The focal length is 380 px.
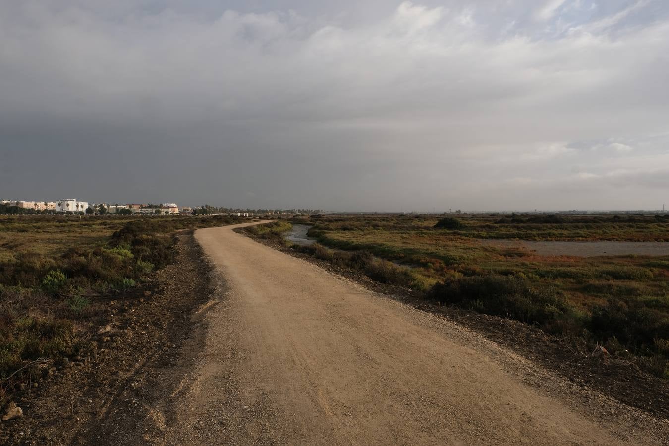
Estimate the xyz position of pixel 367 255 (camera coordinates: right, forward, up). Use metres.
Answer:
(1.76, 20.39, -1.76)

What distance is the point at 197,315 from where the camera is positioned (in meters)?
8.85

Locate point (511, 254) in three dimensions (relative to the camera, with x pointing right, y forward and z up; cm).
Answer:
(1515, 3266, -274)

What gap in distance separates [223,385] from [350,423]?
1900 millimetres

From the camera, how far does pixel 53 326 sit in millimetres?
7043

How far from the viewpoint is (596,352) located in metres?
6.90

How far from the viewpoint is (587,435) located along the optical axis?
4043mm

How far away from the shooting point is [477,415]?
14.4ft

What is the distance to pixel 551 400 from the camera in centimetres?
483

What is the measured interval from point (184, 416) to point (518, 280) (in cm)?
1156

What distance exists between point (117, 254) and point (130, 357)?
13406 millimetres

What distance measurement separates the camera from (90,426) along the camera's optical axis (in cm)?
415

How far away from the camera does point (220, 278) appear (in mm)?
13477

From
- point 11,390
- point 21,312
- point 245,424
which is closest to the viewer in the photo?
point 245,424

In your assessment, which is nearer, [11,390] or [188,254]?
[11,390]

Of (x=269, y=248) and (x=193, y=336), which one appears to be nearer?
(x=193, y=336)

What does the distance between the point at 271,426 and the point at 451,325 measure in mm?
5273

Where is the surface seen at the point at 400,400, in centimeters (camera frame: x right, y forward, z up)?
(82, 474, -220)

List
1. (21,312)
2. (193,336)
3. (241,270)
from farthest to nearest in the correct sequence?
(241,270) → (21,312) → (193,336)

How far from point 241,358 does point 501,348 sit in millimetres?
4569

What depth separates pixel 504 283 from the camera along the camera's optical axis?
11.5 m

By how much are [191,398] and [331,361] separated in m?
2.14
